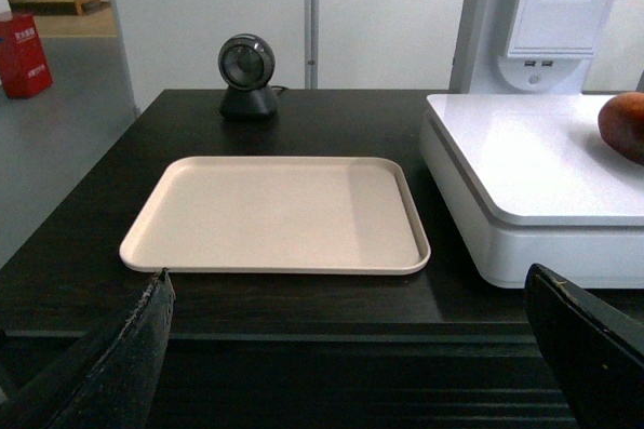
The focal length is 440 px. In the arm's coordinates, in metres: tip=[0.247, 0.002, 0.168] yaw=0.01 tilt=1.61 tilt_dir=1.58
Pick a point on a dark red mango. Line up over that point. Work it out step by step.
Dark red mango: at (625, 128)
Where the gripper would land: below the image
Error right in the image ≈ 0.287 m
Error up in the image ≈ 0.301 m
Image right, in the arm's axes = (cos(yaw), sin(yaw)) = (cos(0.01), sin(0.01)) = (1.000, 0.010)
Image up, in the arm's axes = (-sin(yaw), cos(yaw)) = (-0.010, 1.000)
Move = error right * image right + error up * image up = 0.287 * (1.000, 0.010) + 0.301 * (-0.010, 1.000) = (0.284, 0.304) m
Target = tip + move = (0.247, 0.002) + (0.284, 0.304) = (0.531, 0.306) m
Length of the move = sqrt(0.284^2 + 0.304^2) = 0.416 m
Lined up already (within 0.02 m)? 0.416 >= 0.02, so no
